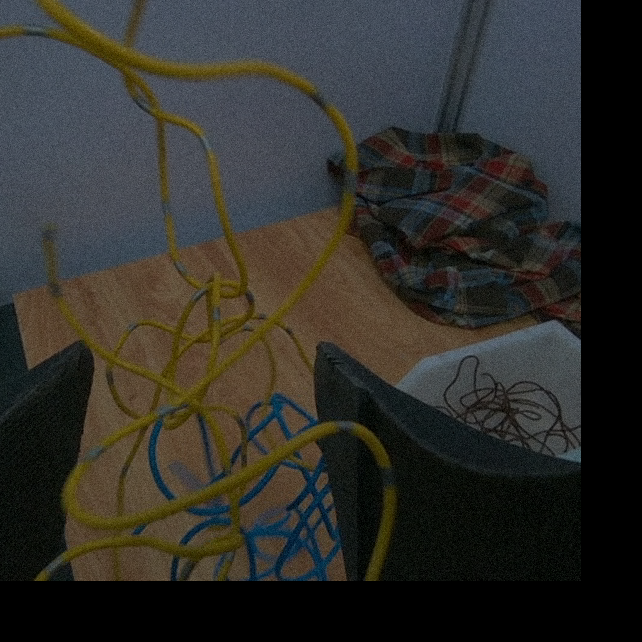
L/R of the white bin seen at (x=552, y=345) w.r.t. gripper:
right
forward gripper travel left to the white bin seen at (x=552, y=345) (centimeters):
17.6
